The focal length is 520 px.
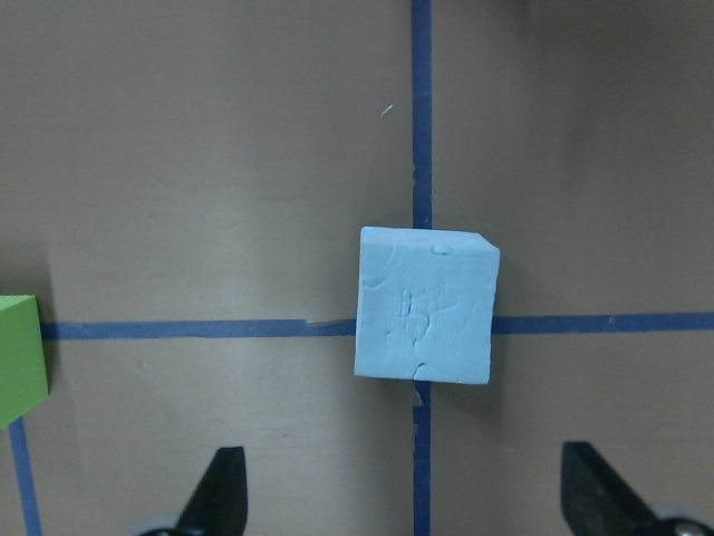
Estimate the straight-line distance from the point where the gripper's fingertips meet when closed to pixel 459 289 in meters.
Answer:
0.078

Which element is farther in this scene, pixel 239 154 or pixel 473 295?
pixel 239 154

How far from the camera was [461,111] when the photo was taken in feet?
0.844

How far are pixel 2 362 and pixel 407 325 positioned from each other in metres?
0.209

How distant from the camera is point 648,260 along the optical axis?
26.7 centimetres

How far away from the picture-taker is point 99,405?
0.977 ft

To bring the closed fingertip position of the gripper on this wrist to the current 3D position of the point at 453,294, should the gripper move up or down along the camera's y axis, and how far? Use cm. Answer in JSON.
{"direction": "up", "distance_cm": 4.7}

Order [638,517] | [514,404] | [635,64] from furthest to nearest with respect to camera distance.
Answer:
[514,404]
[635,64]
[638,517]

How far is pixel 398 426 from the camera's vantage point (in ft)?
0.958

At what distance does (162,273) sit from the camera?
0.920ft

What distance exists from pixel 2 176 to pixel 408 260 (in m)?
0.224

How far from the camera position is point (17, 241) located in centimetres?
28.0

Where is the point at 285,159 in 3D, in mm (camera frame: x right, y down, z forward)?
(-40, -56, 266)

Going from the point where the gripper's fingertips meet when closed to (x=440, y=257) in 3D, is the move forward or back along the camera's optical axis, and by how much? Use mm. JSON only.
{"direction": "forward", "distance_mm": 52}

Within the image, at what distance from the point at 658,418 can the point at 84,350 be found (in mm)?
323

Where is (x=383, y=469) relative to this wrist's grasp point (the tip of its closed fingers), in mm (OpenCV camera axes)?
(0, 58, 137)

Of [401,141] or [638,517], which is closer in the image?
[638,517]

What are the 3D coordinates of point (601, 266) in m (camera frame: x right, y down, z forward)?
(0.125, 0.000, 0.269)

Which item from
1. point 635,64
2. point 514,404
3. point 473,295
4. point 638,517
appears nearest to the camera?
point 638,517

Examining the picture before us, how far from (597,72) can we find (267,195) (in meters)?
0.175

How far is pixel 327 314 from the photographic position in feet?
0.922

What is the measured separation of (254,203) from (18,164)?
0.418 feet

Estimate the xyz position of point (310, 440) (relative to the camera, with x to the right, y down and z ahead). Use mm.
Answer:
(-29, 99, 296)

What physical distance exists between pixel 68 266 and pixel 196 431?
11.7 centimetres

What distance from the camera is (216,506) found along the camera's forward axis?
0.387 feet

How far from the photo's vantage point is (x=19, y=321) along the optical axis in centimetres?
27.4

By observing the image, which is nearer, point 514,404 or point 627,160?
point 627,160
